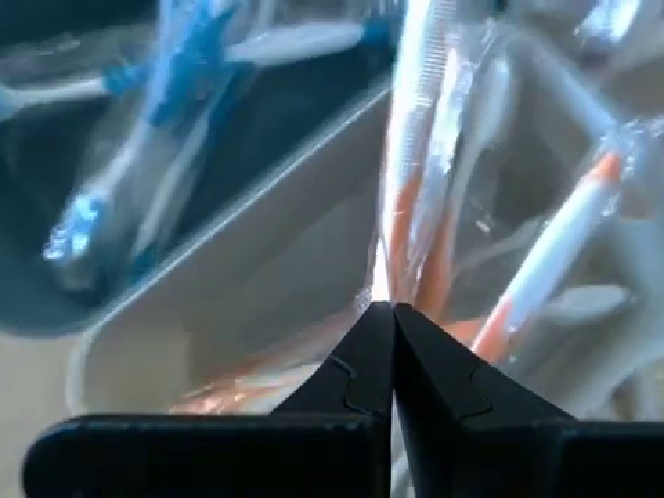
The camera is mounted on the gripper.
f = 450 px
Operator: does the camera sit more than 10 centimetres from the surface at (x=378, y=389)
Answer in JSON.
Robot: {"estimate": false}
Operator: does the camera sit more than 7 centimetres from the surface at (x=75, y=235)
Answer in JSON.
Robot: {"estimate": true}
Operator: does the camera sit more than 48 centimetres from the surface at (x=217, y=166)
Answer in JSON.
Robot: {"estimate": false}
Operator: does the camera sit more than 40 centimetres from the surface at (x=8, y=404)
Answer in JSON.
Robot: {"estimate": false}
